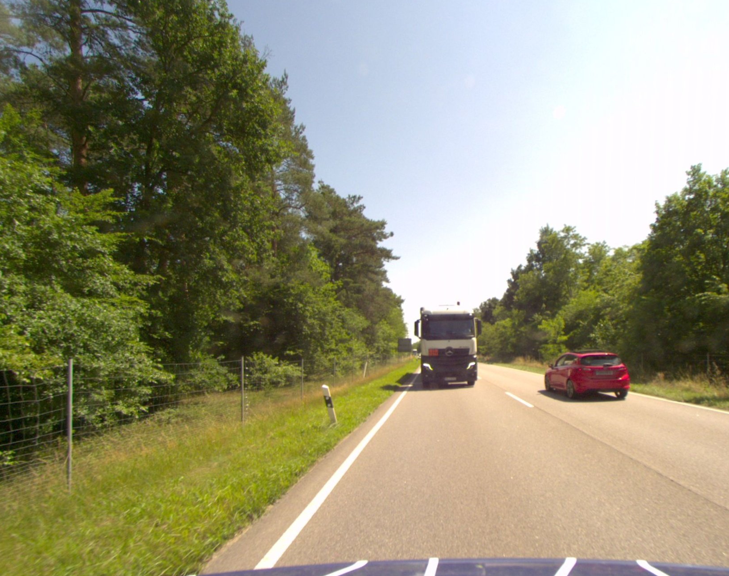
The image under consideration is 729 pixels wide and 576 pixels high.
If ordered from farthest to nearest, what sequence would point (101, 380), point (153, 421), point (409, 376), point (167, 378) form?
point (409, 376), point (153, 421), point (167, 378), point (101, 380)

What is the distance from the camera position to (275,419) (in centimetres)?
1092

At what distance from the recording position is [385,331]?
5981 centimetres

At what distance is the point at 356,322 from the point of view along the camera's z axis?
40.3 metres

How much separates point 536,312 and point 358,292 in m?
28.9

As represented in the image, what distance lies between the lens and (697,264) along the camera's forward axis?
794 inches

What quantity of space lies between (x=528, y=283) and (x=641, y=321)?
33107 mm

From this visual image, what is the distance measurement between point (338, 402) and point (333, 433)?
5.41 metres

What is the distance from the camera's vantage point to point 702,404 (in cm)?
896

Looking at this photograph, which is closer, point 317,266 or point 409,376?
point 409,376

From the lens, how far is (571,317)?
4255 centimetres

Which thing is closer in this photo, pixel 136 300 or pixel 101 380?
pixel 101 380

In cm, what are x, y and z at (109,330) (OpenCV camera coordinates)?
(-537, 102, 986)

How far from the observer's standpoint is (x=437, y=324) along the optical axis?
62.4 ft

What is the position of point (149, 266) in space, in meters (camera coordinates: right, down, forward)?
(-7.91, -0.63, 17.47)

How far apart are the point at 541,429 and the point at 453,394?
7.63 m

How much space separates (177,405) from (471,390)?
11959 mm

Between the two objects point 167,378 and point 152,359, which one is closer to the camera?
point 167,378

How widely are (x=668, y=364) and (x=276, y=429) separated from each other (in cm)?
1857

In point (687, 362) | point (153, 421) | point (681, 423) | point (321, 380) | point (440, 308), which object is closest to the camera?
point (681, 423)

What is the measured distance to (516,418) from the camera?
29.7 feet

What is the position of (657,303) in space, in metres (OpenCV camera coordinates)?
(14.58, 0.58, 18.14)

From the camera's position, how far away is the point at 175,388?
14.8 meters
